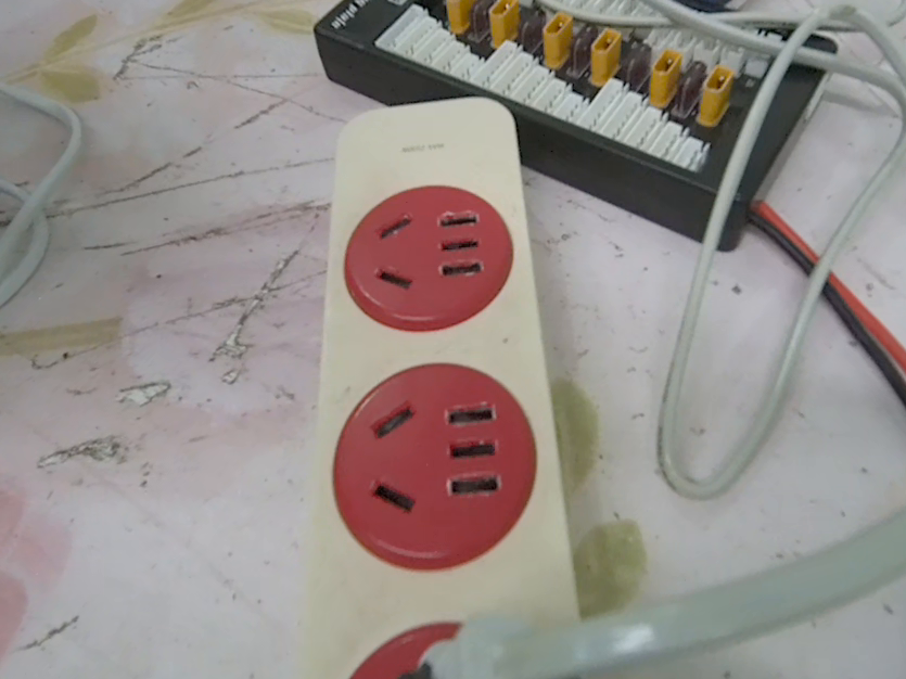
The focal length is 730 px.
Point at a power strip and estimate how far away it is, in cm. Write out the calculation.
Location: (438, 545)
Edges: (310, 503), (566, 519)
Span in pixels = sqrt((566 - 310)**2 + (519 - 503)**2) = 256 px
Actual span ~ 4.6 cm
Depth = focal length * actual span / span in pixels = 730 * 4.6 / 256 = 13.1 cm
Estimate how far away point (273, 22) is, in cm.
26.7
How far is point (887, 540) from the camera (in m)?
0.138
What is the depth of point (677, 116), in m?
0.196
